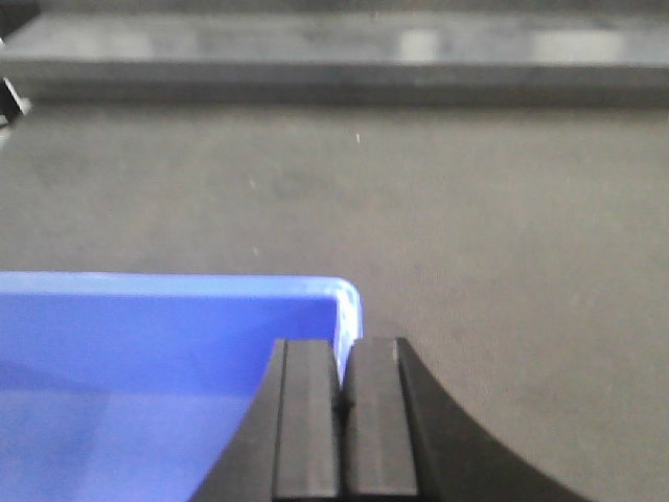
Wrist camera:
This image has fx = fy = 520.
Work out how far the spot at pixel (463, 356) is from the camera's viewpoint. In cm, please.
Roughly 54.5 centimeters
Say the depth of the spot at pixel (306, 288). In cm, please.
Roughly 38.5 centimeters
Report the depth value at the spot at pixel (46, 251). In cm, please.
Roughly 65.7 centimeters
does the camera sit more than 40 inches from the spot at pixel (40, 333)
Nope
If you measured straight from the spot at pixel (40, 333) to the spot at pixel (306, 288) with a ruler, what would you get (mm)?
Roughly 233 millimeters
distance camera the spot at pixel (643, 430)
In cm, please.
Roughly 49.2 centimeters
